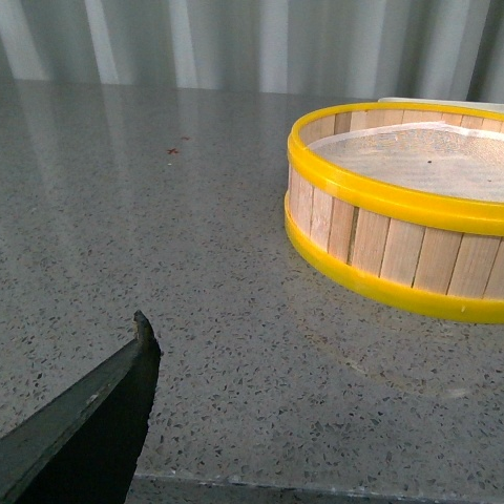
Counting only the direction the gripper points, the yellow-rimmed steamer basket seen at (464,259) is ahead of the jaw tips by 10.0 cm.
To grasp the yellow-rimmed steamer basket, the jaws have to slide right.
